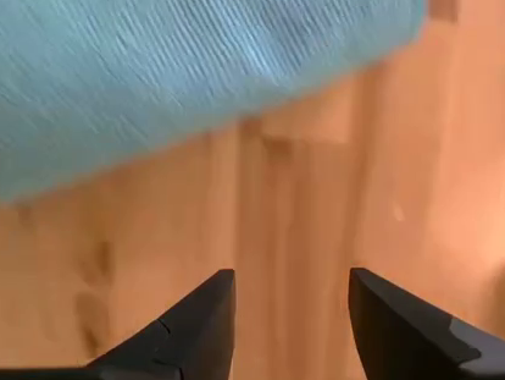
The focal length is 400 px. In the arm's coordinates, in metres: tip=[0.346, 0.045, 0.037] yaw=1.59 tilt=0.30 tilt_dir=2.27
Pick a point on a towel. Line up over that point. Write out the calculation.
Towel: at (167, 69)
Where the gripper would land: (257, 244)
Offset right in the picture ≈ -0.033 m
Offset up in the picture ≈ 0.060 m
Picture right, in the arm's axes = (cos(yaw), sin(yaw)) = (cos(1.59), sin(1.59)) = (-0.019, 1.000)
Picture up, in the arm's axes = (-sin(yaw), cos(yaw)) = (-1.000, -0.019)
Move = offset right × picture right + offset up × picture up = -0.033 × (-0.019, 1.000) + 0.060 × (-1.000, -0.019) = (-0.059, -0.034) m
Goal = tip + move = (0.346, 0.045) + (-0.059, -0.034) = (0.287, 0.011) m
Length of the move = √((-0.059)² + (-0.034)²) = 0.068 m
Lined up before moving (within 0.02 m)? 0.068 ≥ 0.02, so no
